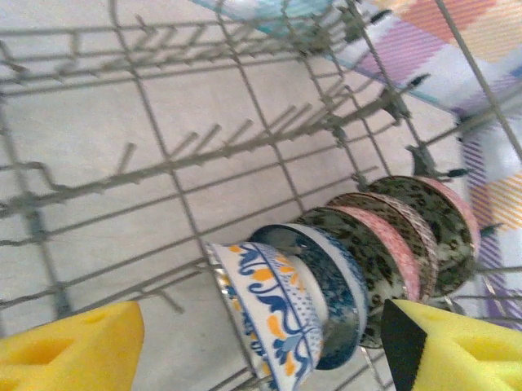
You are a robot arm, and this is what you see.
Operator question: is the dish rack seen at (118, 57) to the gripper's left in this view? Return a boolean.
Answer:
True
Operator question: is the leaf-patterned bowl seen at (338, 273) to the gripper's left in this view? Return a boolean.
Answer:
False
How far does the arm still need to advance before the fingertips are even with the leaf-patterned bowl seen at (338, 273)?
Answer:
About 97 mm along the axis.
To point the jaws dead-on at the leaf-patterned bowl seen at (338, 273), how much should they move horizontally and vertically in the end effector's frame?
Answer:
Move 51 mm to the right and 64 mm down.
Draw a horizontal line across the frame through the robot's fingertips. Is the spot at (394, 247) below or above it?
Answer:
In the frame, the spot at (394, 247) is above the robot's fingertips.
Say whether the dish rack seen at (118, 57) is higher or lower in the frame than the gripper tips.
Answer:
The dish rack seen at (118, 57) is higher in the frame.
